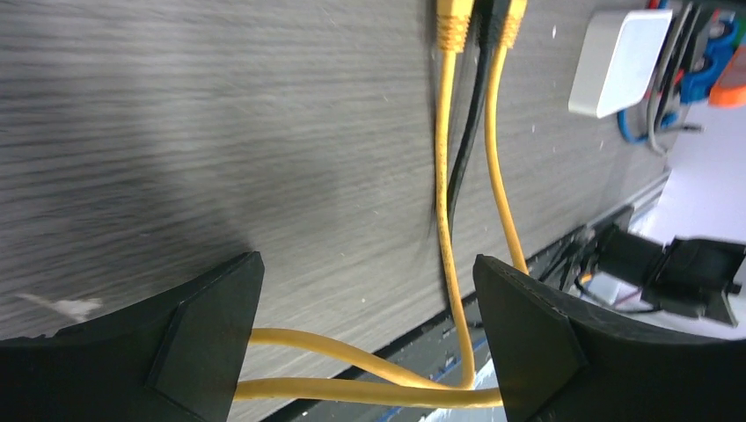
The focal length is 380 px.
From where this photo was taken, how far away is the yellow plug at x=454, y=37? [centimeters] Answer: 16.2
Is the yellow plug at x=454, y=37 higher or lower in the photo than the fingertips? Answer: higher
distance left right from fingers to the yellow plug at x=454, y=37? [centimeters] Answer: 3.8 to the right
